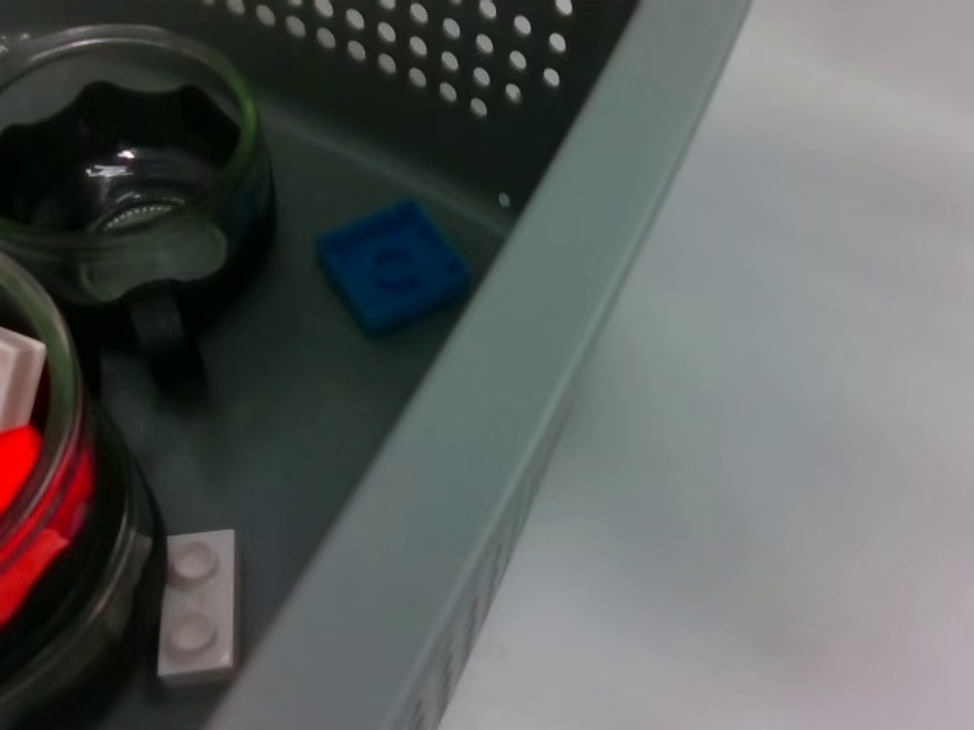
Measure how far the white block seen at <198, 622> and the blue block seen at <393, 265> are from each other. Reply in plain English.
A string stretched from the white block seen at <198, 622> to the blue block seen at <393, 265> would measure 10.8 cm.
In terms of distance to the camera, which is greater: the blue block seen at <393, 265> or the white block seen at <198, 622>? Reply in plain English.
Of the blue block seen at <393, 265> and the white block seen at <198, 622>, the camera is farther from the blue block.
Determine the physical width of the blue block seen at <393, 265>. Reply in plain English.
A grasp on the blue block seen at <393, 265> requires a jaw opening of about 3.4 cm.
